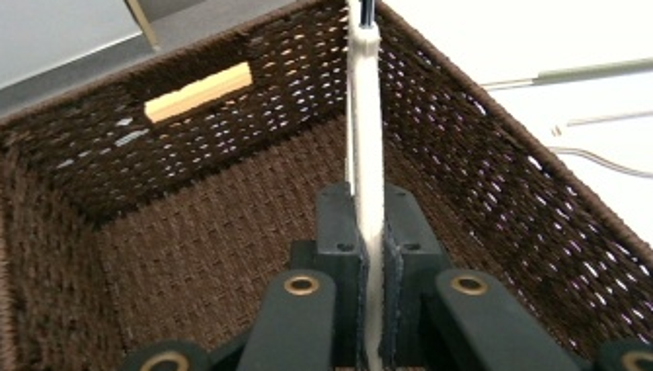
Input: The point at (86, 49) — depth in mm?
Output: Looks like 1275 millimeters.
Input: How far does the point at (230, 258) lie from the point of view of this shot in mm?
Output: Roughly 315 millimeters.
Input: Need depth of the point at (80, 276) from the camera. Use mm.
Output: Depth: 265 millimeters.
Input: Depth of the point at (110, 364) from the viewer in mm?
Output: 250 millimeters or so.
